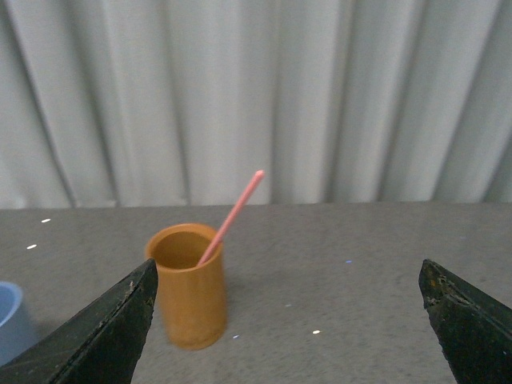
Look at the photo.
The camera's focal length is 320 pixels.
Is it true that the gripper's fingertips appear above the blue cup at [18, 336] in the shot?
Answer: yes
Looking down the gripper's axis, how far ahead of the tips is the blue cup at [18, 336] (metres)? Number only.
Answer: 0.118
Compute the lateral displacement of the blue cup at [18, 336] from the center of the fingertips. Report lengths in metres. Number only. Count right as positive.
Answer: -0.236
